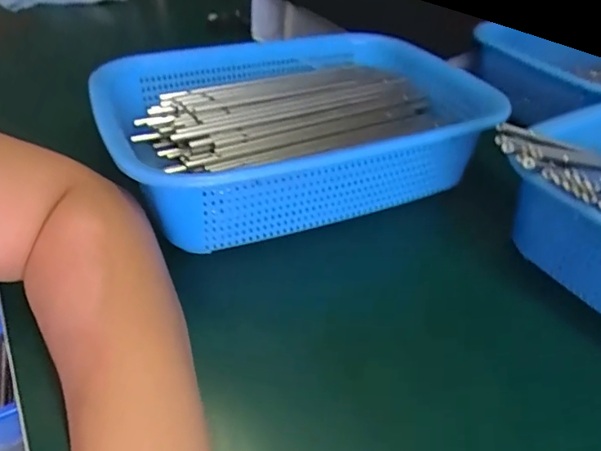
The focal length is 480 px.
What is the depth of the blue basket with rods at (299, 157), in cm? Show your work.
Opposite edges: (115, 165), (508, 100)
Physical span ≈ 30.9 cm
Span in the image = sqrt((508 - 115)^2 + (165 - 100)^2) = 398 px
Depth = focal length * physical span / span in the image = 480 * 30.9 / 398 = 37.3 cm
